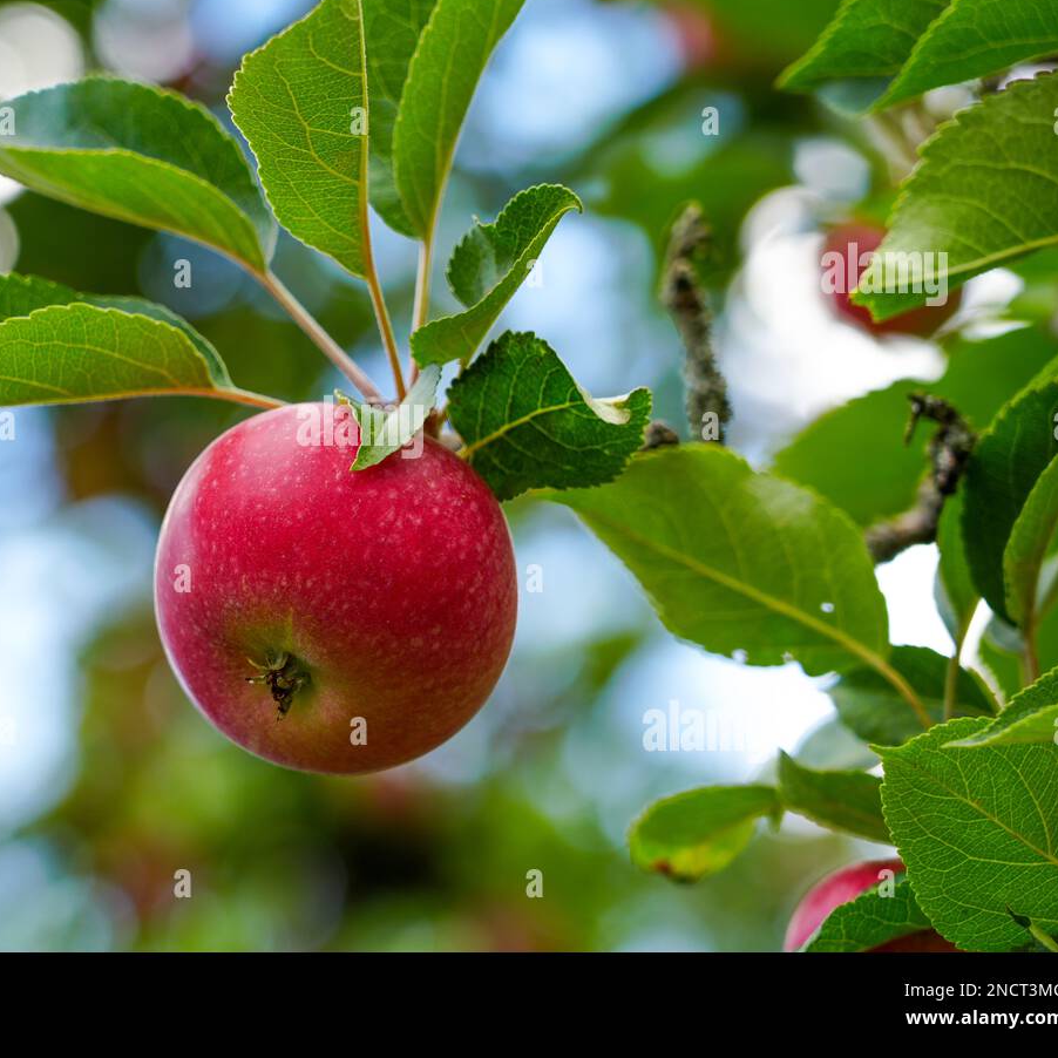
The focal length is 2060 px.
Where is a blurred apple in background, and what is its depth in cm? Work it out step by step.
Position in the image: (846, 894)
Edges: (800, 900), (956, 947)
Size in pixels = √((956 - 800)² + (947 - 900)²) = 163 px
Actual size ≈ 3.6 cm
Distance = focal length · actual size / size in pixels = 2060 · 3.6 / 163 = 45.5 cm
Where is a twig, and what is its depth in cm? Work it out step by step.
Position in the image: (696, 325)
Edges: (678, 212), (711, 441)
Size in pixels = √((711 - 678)² + (441 - 212)²) = 231 px
Actual size ≈ 5.3 cm
Distance = focal length · actual size / size in pixels = 2060 · 5.3 / 231 = 47.3 cm
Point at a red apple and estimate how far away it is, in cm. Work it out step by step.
Position in the image: (334, 592)
Edges: (185, 476), (481, 705)
Size in pixels = √((481 - 185)² + (705 - 476)²) = 374 px
Actual size ≈ 7.2 cm
Distance = focal length · actual size / size in pixels = 2060 · 7.2 / 374 = 39.7 cm
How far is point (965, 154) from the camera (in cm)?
39.1
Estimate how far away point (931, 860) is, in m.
0.364
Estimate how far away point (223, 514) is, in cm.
39.5
